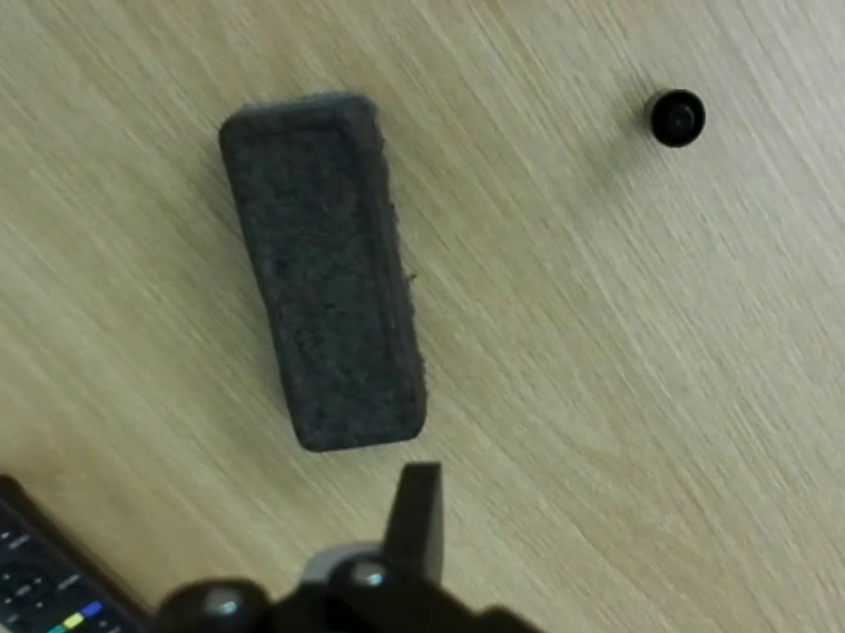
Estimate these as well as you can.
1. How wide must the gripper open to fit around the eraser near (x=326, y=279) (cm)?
5.1cm
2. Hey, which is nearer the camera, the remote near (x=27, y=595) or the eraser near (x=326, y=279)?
the eraser
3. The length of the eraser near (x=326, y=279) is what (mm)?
127mm
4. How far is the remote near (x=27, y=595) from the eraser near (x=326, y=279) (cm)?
19.9cm
